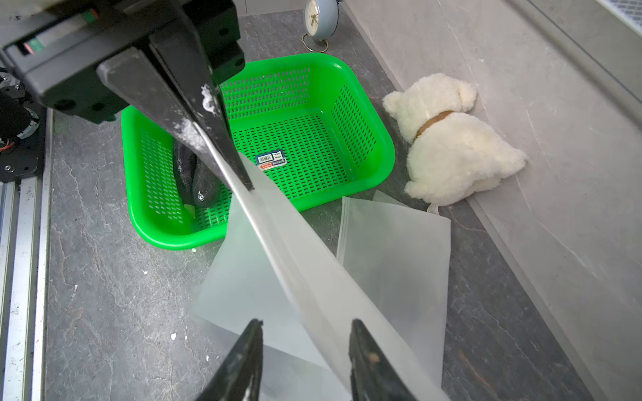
[request] How much farther than point (64,265) is point (488,265) from the camera? In inches, please.
[reply] 2.4
[request] How much farther than point (209,104) is point (147,173) from the camera? In inches, please.
[reply] 7.8
[request] Distance of point (299,77) from camera < 30 inches? Yes or no?
[reply] yes
[request] Please determine how far apart point (235,90) and point (299,77) are. In inches, please.
[reply] 4.6
[request] How far from the camera would you say point (235,90) is? In inches, please.
[reply] 15.6
[request] Estimate, in the real 3D scene, the distance from point (147,173) to point (62,236). In inches, please.
[reply] 7.1
[request] Taking depth into account, what's the distance between point (488,265) and point (64,265)? In inches, please.
[reply] 26.5
[request] What depth does the camera see point (62,236) at? In inches, please.
[reply] 13.5
